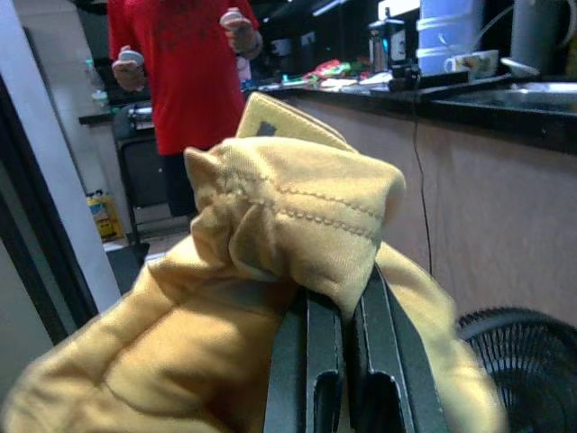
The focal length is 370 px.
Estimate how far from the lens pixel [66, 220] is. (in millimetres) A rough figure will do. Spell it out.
Nine hundred fifty-five millimetres
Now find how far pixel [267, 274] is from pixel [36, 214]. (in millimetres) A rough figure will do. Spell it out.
Nine hundred sixty-four millimetres
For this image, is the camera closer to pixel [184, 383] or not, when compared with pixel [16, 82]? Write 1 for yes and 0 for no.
1
